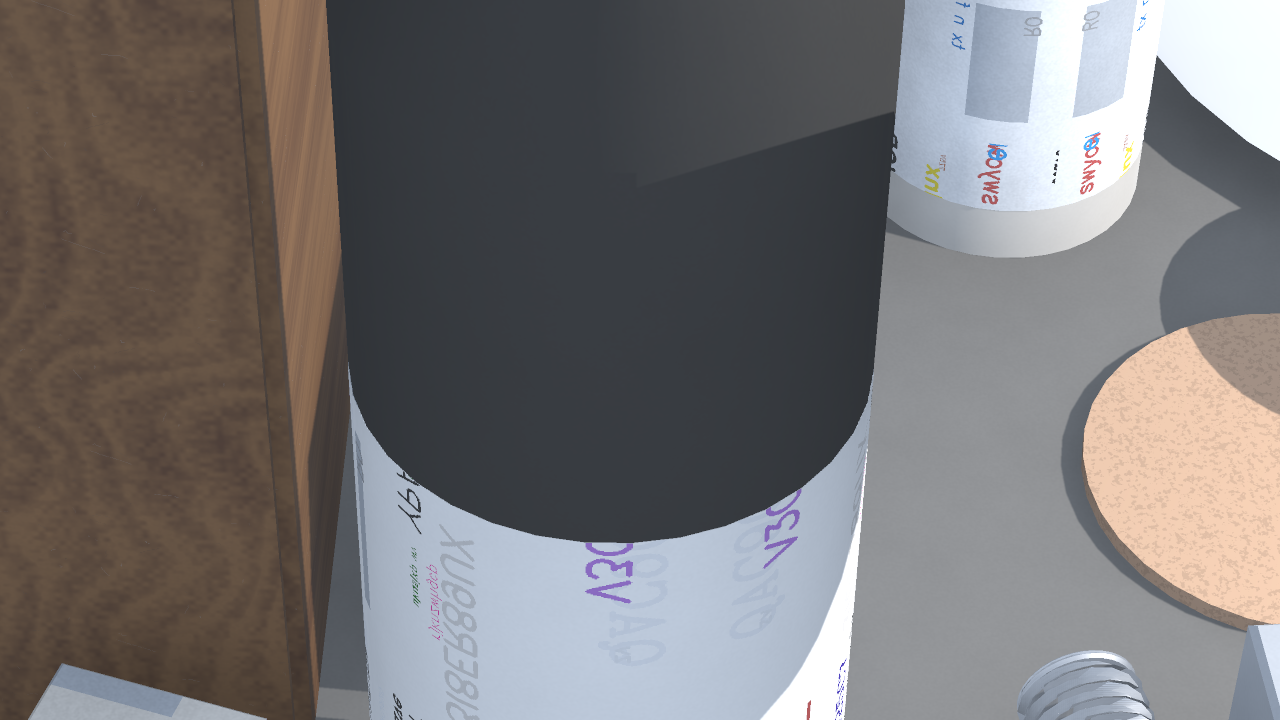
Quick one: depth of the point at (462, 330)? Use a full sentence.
The distance between the camera and the point at (462, 330) comes out to 0.519 meters.

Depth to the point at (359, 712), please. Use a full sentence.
Seen from the camera, the point at (359, 712) lies at a depth of 0.718 meters.

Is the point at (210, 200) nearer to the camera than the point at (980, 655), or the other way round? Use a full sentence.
Of the two, the point at (980, 655) and the point at (210, 200), the one nearest the camera is the point at (210, 200).

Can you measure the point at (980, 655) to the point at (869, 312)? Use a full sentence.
Between the point at (980, 655) and the point at (869, 312), the distance is 0.201 meters.

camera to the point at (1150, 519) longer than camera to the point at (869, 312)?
yes

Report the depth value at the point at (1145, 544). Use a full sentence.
Along the camera's viewing axis, the point at (1145, 544) is 0.751 meters out.

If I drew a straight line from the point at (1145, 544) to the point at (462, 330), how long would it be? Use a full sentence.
Measured in 3D, the distance from the point at (1145, 544) to the point at (462, 330) is 0.273 meters.

